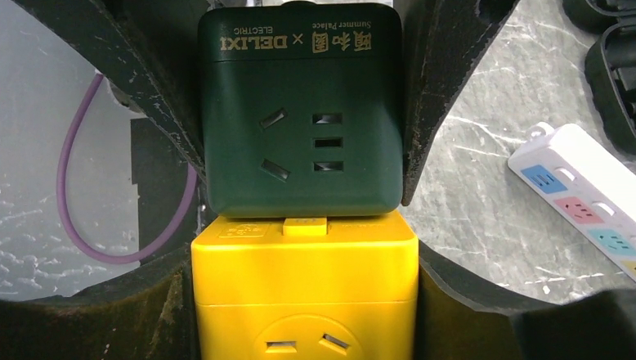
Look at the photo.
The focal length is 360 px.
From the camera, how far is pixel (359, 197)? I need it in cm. 10 cm.
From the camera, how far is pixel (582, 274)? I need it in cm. 34 cm.
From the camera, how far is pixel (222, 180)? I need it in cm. 10 cm.
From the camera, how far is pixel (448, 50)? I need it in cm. 8 cm.
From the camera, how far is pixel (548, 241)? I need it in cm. 34 cm.
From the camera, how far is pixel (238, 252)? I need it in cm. 9 cm.
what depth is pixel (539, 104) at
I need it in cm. 37 cm.
